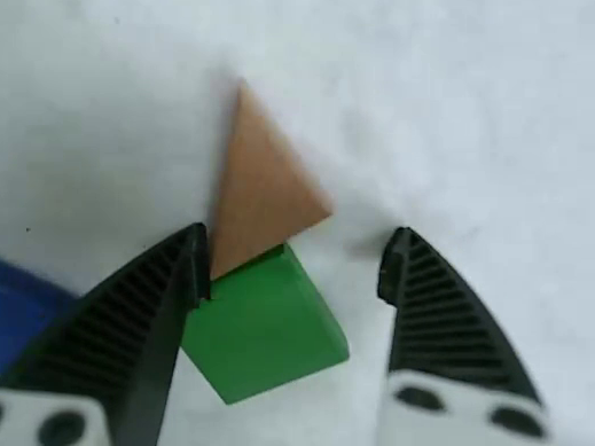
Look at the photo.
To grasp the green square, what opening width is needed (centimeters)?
3.6
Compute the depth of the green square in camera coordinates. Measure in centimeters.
12.4
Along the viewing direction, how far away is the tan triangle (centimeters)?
11.2
